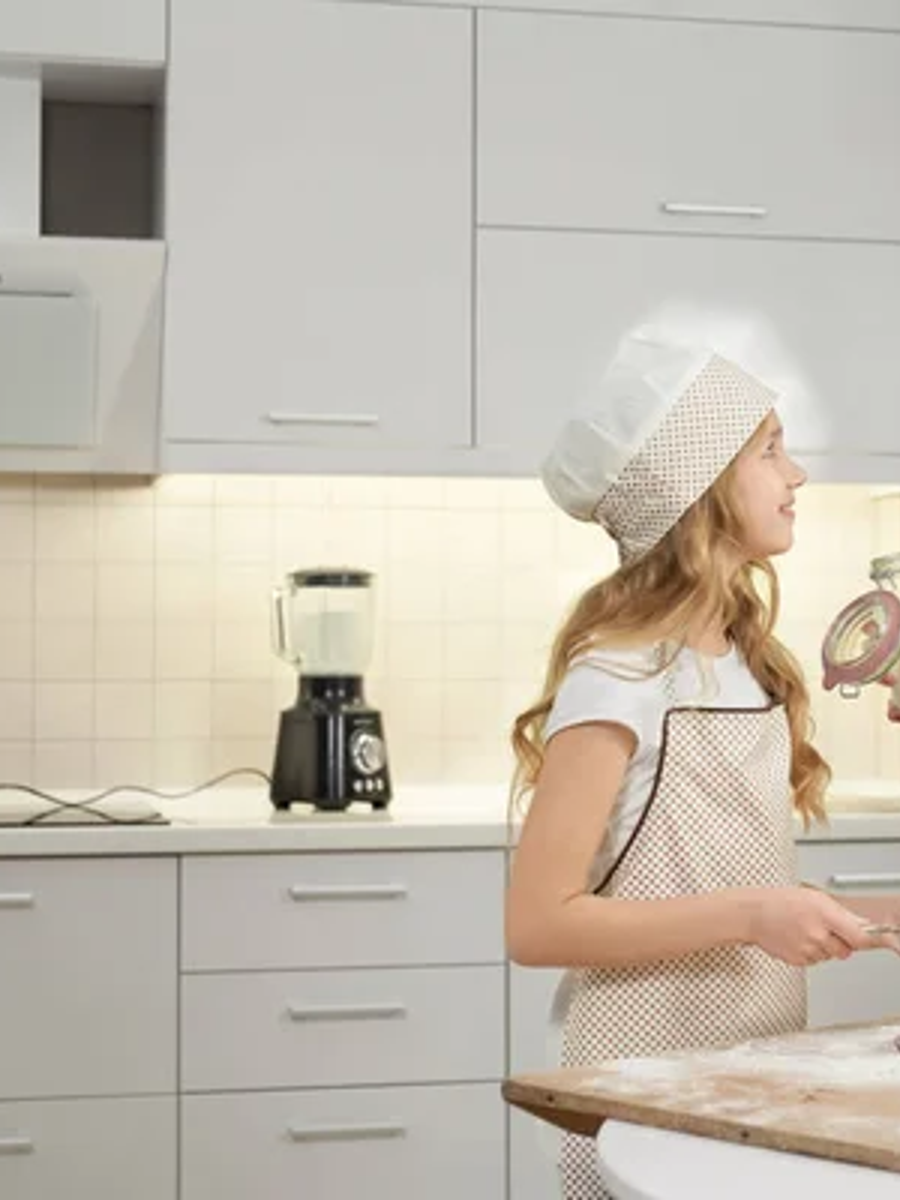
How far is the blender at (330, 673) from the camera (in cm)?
376.0
